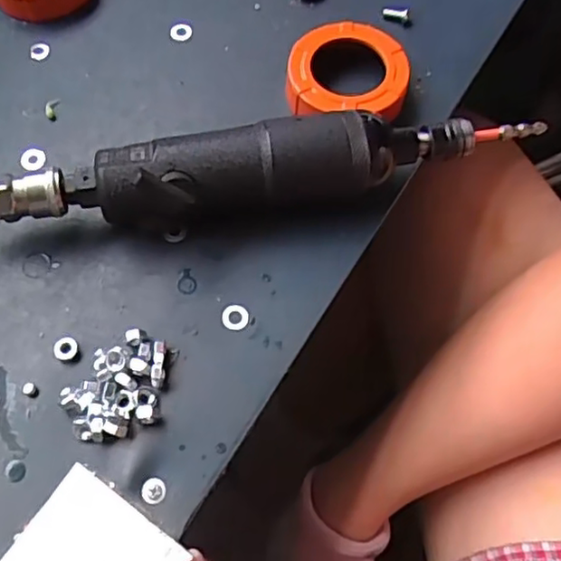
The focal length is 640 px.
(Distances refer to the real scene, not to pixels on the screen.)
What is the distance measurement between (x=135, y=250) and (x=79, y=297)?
35 millimetres

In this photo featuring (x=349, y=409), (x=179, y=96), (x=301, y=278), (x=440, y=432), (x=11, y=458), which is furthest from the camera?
(x=349, y=409)

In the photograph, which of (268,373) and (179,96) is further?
(179,96)

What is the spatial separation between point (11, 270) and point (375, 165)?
18.0 cm

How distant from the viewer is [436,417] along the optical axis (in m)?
0.380

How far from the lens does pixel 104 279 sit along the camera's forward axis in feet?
0.975

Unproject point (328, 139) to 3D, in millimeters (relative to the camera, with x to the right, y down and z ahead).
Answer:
(21, -63, 286)

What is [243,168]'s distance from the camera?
0.928ft

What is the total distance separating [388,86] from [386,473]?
219 millimetres

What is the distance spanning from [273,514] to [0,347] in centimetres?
43.4

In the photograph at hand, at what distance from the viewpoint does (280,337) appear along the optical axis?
292 mm

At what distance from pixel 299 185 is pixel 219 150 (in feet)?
0.135

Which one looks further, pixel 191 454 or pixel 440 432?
pixel 440 432

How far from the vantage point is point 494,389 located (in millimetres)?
368

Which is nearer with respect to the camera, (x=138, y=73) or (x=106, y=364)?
(x=106, y=364)

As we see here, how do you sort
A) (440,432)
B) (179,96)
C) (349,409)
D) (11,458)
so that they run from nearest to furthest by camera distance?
(11,458) → (179,96) → (440,432) → (349,409)

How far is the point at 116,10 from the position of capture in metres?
0.370

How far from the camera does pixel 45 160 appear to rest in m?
0.323

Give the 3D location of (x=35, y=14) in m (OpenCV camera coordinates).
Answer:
(-0.142, -0.155, 0.353)

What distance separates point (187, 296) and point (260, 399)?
58 mm

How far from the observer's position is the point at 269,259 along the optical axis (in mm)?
306

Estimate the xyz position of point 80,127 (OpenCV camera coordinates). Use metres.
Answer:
(-0.108, -0.083, 0.332)

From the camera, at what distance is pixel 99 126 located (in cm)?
33.0
